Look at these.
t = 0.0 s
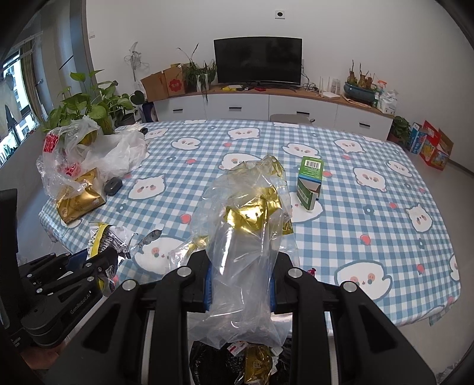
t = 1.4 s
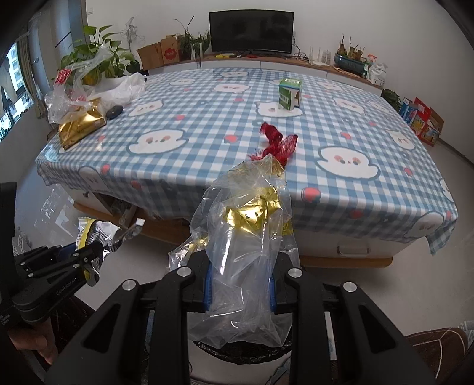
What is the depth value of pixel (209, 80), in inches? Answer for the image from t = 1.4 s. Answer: 20.1
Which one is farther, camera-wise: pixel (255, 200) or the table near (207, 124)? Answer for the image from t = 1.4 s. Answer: table near (207, 124)
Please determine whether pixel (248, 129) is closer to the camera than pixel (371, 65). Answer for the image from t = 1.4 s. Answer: Yes.
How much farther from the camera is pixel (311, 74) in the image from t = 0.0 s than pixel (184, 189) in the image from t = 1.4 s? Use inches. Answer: 39.6
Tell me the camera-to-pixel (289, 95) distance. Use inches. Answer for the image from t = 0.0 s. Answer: 49.8
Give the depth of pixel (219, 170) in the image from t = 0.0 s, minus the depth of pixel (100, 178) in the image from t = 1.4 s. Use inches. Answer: 5.9
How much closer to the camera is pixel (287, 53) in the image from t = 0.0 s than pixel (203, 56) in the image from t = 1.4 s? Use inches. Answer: 8.2
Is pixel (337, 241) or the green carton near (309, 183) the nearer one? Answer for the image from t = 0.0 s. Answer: pixel (337, 241)
